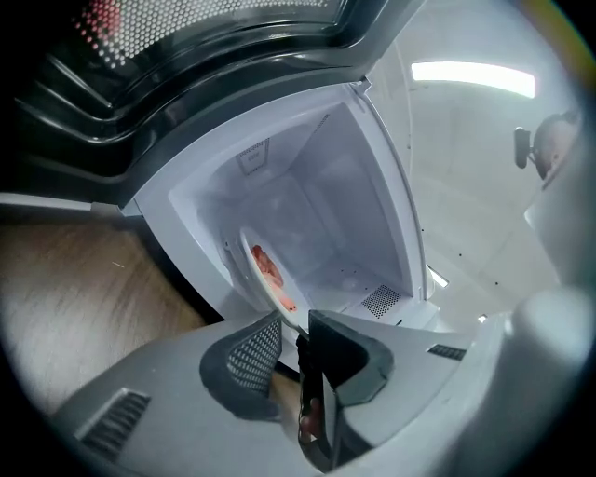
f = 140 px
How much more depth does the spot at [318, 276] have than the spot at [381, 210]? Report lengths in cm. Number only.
20.9
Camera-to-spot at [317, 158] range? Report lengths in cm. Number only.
19.9
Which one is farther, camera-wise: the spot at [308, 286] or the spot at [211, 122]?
spot at [308, 286]
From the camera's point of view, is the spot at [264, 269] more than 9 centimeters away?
Yes.
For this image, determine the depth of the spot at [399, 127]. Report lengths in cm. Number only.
147.7
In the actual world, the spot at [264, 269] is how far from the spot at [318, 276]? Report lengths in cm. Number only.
23.9
